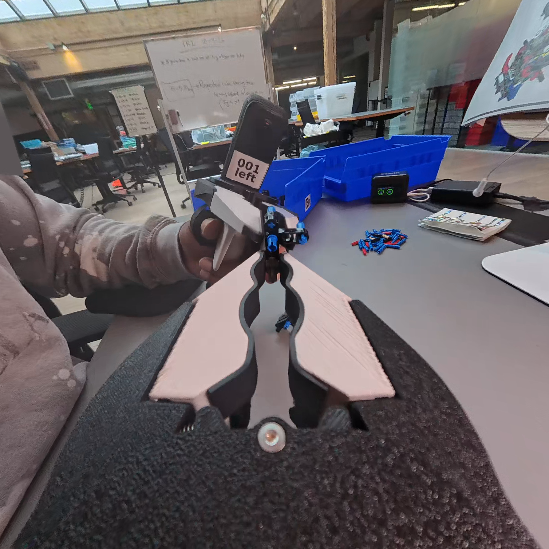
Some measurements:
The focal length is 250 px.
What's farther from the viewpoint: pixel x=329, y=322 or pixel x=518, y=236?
pixel x=518, y=236
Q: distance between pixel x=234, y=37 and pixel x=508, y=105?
roughly 244.6 cm
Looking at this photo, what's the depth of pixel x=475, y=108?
roughly 31.9 cm
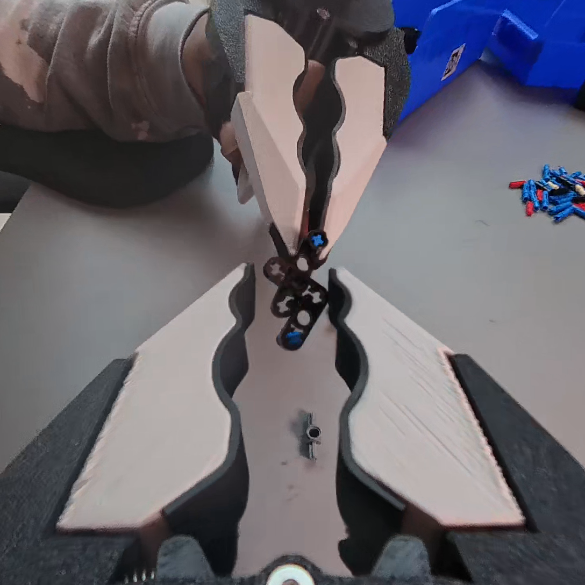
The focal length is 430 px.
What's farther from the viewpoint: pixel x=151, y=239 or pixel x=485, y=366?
pixel x=151, y=239
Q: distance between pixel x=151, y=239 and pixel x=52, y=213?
roughly 7.4 cm
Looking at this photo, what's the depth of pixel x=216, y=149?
roughly 38.2 cm
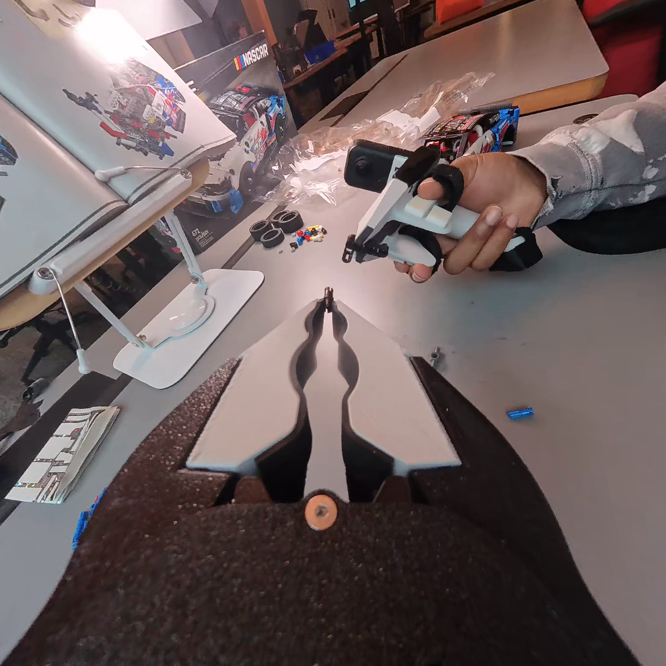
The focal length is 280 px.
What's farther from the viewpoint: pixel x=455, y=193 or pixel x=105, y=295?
pixel x=105, y=295
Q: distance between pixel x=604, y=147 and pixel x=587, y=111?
roughly 34.5 cm
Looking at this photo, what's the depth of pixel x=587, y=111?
roughly 46.0 cm
